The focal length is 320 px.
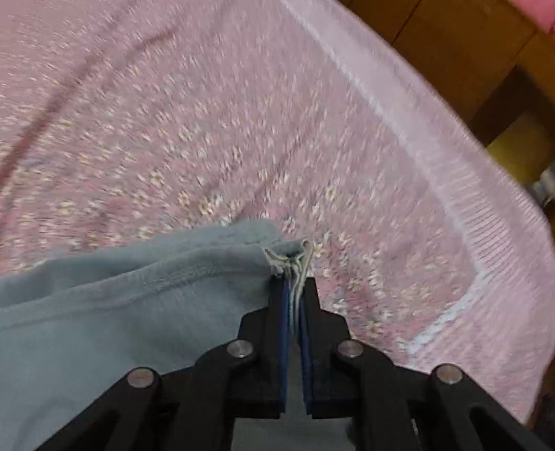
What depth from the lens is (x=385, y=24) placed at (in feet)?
4.861

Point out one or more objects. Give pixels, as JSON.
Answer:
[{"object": "pink bedspread", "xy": [155, 97]}, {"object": "grey pants", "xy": [57, 347]}]

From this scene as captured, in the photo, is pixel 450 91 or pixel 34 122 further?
pixel 450 91

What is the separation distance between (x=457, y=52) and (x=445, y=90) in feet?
0.690

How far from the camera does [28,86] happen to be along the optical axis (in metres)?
0.272

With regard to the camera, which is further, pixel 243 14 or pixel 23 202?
pixel 243 14

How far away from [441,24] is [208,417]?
1768 mm

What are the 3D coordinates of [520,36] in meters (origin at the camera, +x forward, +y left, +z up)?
(0.944, -1.070, 0.815)

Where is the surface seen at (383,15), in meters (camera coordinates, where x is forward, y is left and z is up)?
(1.471, -0.587, 1.164)

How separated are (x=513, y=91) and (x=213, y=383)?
1642 millimetres

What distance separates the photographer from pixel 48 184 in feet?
0.778

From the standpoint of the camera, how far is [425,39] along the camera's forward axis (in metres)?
1.336

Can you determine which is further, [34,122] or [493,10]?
[493,10]

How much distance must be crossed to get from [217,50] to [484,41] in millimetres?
1386

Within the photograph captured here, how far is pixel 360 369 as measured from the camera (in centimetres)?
7.1

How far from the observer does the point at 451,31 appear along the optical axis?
3.976 ft

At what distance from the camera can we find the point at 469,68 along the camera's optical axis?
3.999ft

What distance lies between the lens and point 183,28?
41.4 cm
